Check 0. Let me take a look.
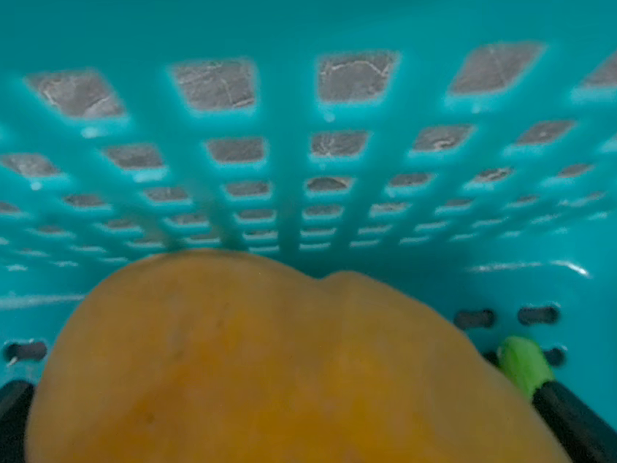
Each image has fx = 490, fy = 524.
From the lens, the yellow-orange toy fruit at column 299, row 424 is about 69mm away.
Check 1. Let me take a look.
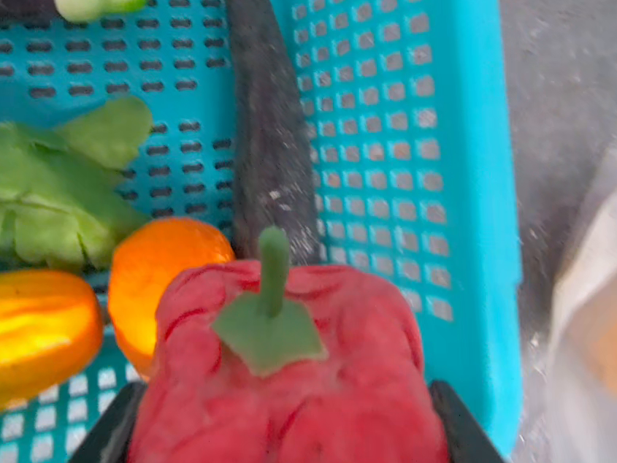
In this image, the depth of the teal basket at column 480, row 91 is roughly 158mm.
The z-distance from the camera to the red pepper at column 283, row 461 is 78mm.
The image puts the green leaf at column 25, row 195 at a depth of 172mm.
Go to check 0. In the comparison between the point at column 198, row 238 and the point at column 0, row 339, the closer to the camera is the point at column 198, row 238.
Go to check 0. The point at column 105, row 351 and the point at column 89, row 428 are 9mm apart.
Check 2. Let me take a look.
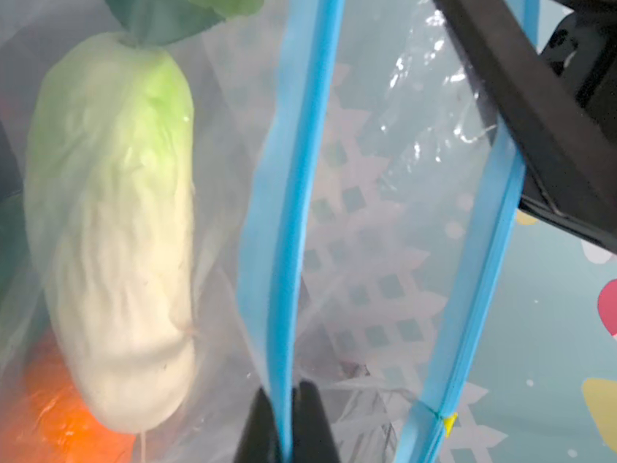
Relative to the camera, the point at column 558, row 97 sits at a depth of 115mm.
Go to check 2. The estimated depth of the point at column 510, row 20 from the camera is 111mm.
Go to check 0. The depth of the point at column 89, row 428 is 70mm.
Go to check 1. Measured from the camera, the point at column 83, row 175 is 191mm away.
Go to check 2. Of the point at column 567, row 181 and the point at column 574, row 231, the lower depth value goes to the point at column 567, row 181.
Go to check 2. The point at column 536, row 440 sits 681mm from the camera.
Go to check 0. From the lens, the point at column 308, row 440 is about 68mm away.
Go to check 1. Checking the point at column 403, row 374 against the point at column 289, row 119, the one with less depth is the point at column 403, row 374.
